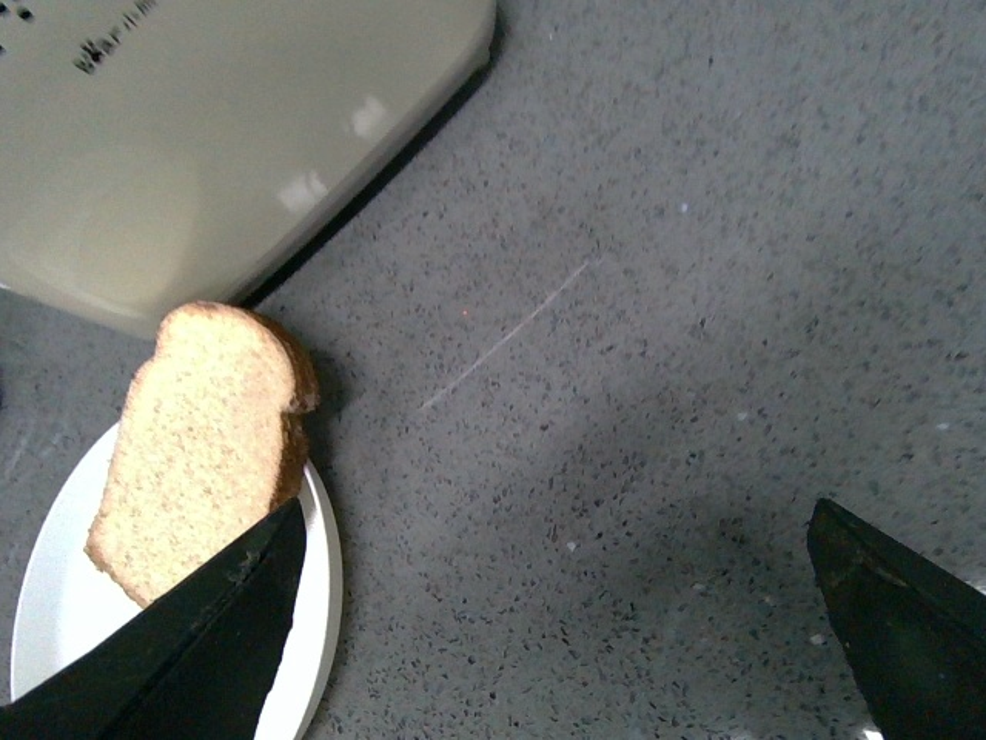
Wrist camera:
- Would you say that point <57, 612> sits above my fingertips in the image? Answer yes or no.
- No.
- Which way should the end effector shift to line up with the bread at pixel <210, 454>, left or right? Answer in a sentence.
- The bread at pixel <210, 454> is positioned to the gripper's left.
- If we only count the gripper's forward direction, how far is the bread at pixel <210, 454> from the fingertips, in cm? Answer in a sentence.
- The bread at pixel <210, 454> lies ahead of the gripper tips, along the gripper axis, by 12.7cm.
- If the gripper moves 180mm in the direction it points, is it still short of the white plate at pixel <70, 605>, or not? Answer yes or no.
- No
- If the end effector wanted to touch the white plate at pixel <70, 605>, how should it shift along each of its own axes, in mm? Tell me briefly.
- Go 214mm to the left, 174mm down and 124mm forward.
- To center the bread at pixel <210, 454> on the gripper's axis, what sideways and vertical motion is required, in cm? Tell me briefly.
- You'd move 12.6cm to the left and 8.5cm down.
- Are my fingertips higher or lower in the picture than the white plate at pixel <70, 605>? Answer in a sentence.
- The fingertips are higher in the picture.
